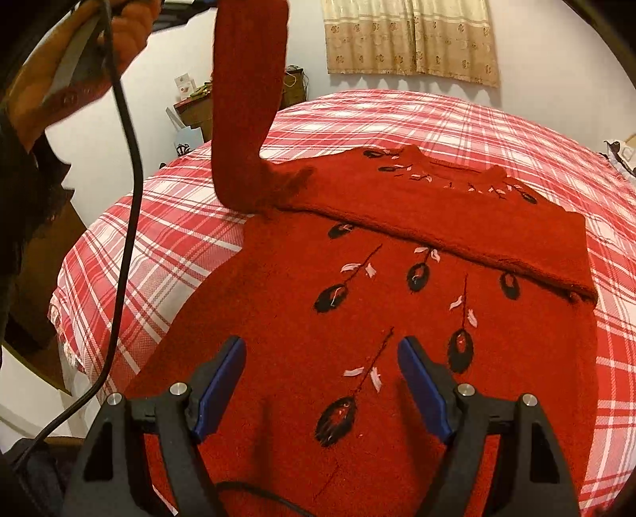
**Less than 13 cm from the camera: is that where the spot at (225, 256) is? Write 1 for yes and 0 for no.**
0

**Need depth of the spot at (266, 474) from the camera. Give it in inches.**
4.0 in

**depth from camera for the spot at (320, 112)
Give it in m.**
0.643 m

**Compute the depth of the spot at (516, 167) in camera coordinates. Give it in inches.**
11.1 in

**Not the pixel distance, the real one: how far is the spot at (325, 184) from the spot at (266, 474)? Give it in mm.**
289 mm

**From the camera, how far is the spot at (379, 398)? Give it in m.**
0.126 m

